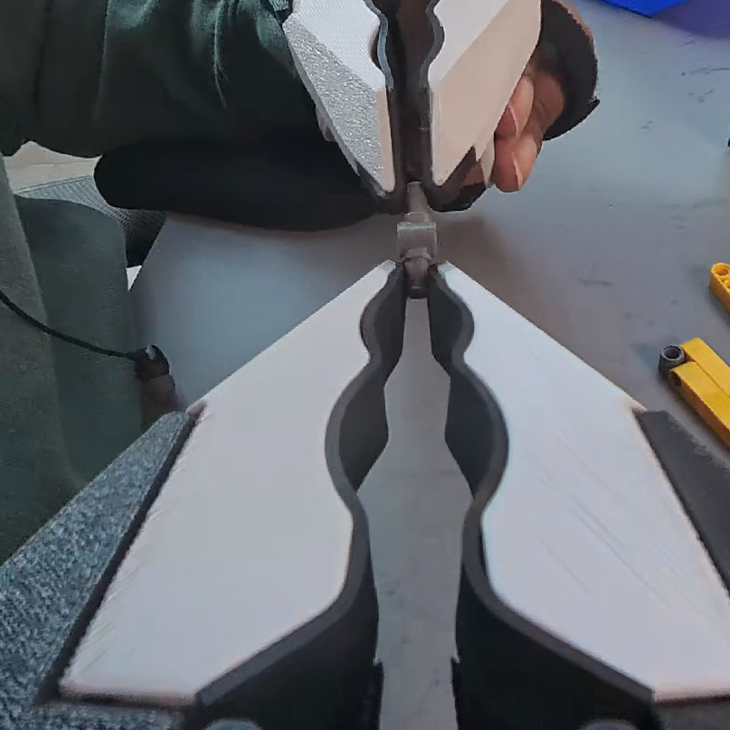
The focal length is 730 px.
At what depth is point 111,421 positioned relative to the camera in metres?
0.25

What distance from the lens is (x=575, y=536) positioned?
0.251ft

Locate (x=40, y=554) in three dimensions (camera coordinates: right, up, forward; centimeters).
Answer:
(-3.3, -1.9, 8.0)

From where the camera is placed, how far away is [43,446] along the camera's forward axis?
0.21 metres

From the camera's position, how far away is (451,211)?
0.32 metres

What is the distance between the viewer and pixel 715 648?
0.213ft

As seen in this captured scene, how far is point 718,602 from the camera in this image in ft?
0.23

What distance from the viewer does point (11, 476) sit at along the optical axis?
0.663 ft

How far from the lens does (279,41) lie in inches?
12.17

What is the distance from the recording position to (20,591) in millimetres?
76
